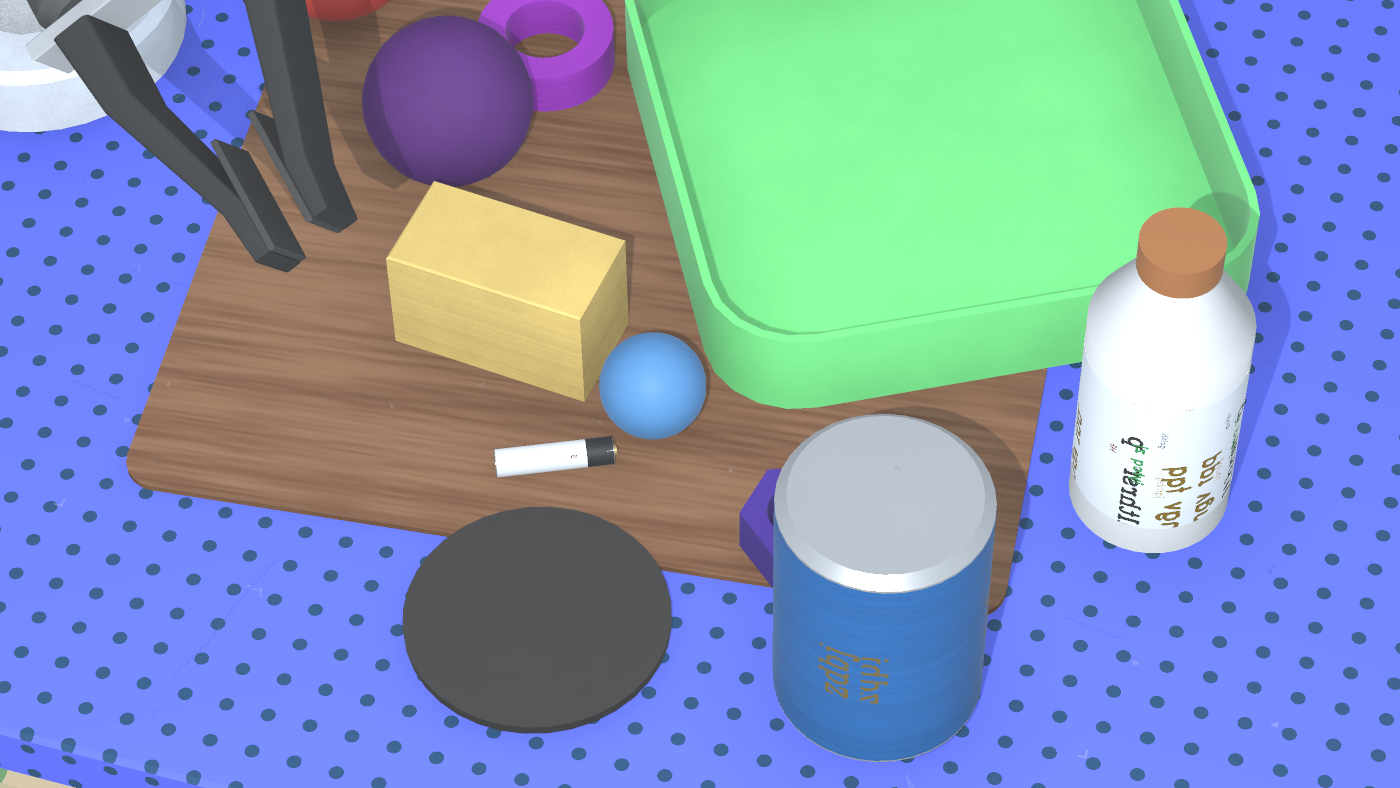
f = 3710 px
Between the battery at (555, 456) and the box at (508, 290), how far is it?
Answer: Just about 0.06 m.
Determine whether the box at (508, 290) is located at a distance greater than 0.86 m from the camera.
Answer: yep
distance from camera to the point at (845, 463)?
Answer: Its depth is about 1.24 m.
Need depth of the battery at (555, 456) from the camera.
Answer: That's 1.37 m.
